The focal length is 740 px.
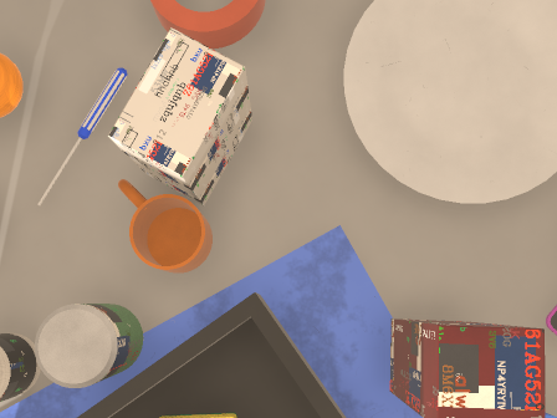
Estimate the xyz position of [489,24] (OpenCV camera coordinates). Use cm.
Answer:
(20.6, -18.1, 73.7)

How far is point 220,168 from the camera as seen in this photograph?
697 millimetres

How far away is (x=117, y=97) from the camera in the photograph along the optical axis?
28.80 inches

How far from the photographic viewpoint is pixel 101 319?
581mm

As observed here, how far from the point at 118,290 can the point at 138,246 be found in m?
0.077

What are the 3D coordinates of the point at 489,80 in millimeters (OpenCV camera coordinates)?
(204, -125, 730)

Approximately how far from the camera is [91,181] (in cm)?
72.1

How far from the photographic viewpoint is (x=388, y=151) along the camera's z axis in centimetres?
71.1

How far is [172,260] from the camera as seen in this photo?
707mm

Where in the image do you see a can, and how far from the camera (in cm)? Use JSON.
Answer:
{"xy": [87, 343], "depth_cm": 57.8}

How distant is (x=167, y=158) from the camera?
0.555 meters

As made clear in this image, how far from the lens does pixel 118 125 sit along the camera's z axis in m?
0.558
